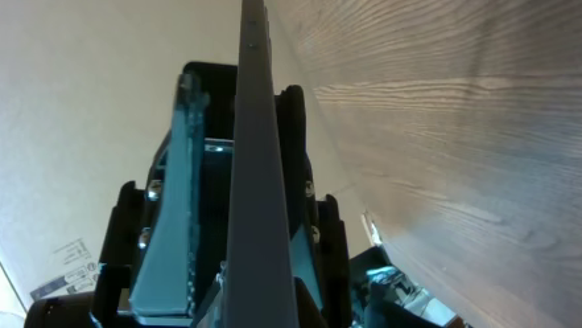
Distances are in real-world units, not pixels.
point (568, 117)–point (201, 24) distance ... 688 mm
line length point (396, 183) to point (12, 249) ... 756 mm
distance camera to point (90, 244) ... 866 mm
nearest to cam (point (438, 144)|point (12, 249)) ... Point (438, 144)
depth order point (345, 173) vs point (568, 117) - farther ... Point (345, 173)
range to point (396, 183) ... 685 mm
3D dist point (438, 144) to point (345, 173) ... 422 mm
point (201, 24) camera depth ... 835 mm
